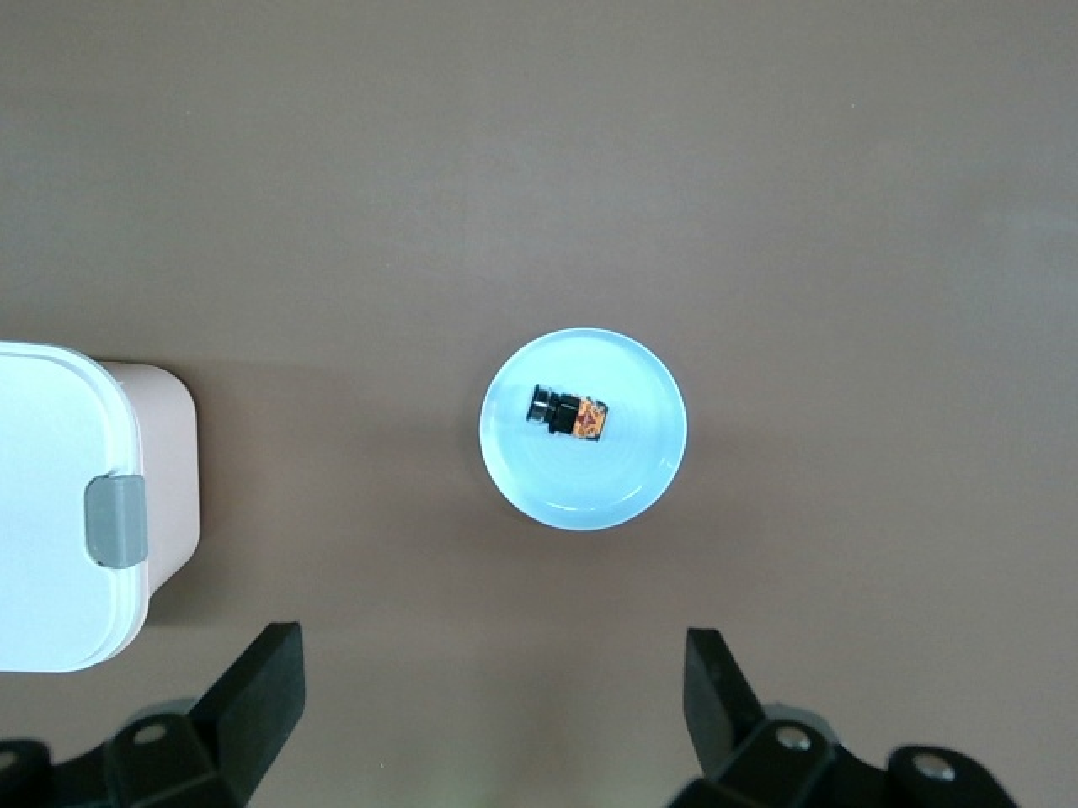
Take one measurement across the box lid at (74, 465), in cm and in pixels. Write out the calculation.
True size ≈ 22.8 cm
Opposite edges: (74, 352), (74, 669)
Apparent size = 669 − 352 = 317 px
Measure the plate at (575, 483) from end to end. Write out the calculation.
True size ≈ 18.5 cm
Opposite edges: (479, 429), (686, 429)
Apparent size = 686 − 479 = 207 px
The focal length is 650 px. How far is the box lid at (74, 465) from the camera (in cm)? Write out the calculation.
Depth = focal length × true size ÷ apparent size = 650 × 22.8 ÷ 317 = 46.8 cm
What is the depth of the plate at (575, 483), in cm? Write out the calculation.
Depth = focal length × true size ÷ apparent size = 650 × 18.5 ÷ 207 = 58.1 cm
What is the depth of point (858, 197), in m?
0.57
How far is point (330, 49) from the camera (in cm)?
55.0
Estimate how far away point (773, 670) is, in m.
0.64
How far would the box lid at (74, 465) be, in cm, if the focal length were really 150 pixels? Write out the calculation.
Depth = focal length × true size ÷ apparent size = 150 × 22.8 ÷ 317 = 10.8 cm
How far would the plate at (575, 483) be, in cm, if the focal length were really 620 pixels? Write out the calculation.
Depth = focal length × true size ÷ apparent size = 620 × 18.5 ÷ 207 = 55.4 cm
